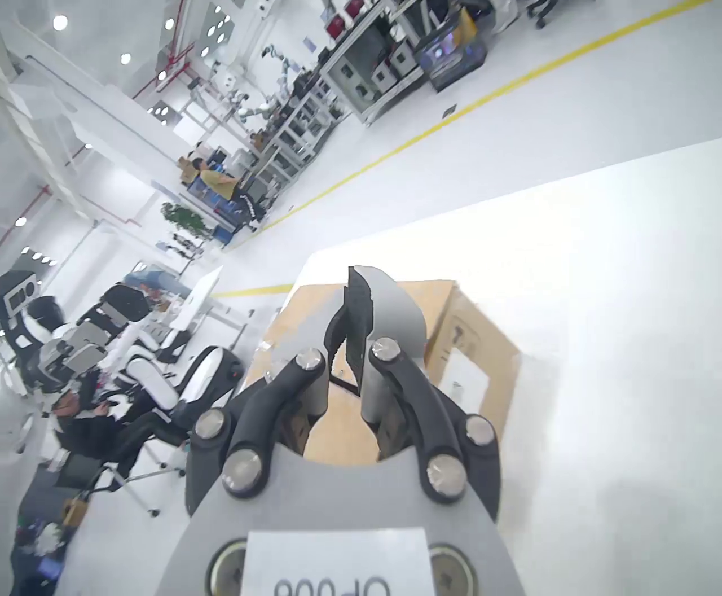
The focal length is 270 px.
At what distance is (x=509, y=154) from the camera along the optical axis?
1.379 m

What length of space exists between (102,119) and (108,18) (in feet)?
5.281

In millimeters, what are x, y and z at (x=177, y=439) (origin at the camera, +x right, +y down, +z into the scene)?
(-1271, 1100, 1912)

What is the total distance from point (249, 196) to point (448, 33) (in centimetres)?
439.9

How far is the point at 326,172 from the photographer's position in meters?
3.791

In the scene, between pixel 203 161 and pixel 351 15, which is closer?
pixel 351 15

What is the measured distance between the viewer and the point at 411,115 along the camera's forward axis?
8.503ft

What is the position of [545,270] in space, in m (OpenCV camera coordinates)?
(0.249, -0.024, 0.339)

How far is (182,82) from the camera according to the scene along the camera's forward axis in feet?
18.189

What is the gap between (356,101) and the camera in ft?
10.584

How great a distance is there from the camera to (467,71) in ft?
7.089

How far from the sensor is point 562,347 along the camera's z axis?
0.929 ft

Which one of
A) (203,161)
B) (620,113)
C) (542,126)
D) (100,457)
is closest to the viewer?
(620,113)

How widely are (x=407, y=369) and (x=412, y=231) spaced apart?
55.3 centimetres

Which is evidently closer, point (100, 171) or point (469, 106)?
point (469, 106)

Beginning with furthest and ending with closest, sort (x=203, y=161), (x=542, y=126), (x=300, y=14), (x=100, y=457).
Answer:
(x=203, y=161)
(x=300, y=14)
(x=100, y=457)
(x=542, y=126)

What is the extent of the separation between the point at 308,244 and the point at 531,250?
8.909 feet

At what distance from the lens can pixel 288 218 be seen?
4113mm

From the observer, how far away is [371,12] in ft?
7.983

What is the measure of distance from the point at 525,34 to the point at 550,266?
2.603 meters

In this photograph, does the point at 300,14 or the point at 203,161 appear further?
the point at 203,161

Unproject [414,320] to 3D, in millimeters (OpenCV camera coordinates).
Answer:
(21, 11, 93)

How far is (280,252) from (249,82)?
4.348 meters
